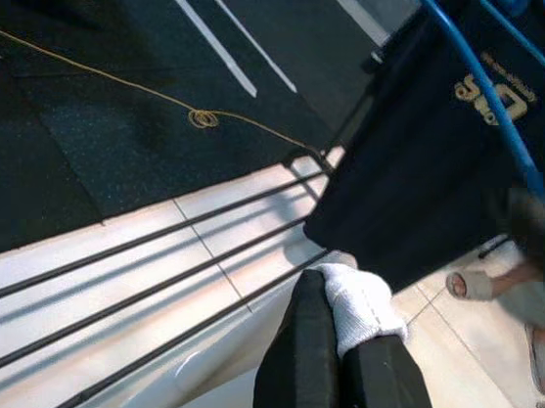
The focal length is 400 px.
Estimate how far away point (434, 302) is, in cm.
137.1
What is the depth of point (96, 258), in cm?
82.4
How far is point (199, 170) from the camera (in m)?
1.083
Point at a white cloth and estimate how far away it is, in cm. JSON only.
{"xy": [358, 295], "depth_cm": 7.9}
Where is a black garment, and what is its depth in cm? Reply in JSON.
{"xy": [395, 193], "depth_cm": 86.2}
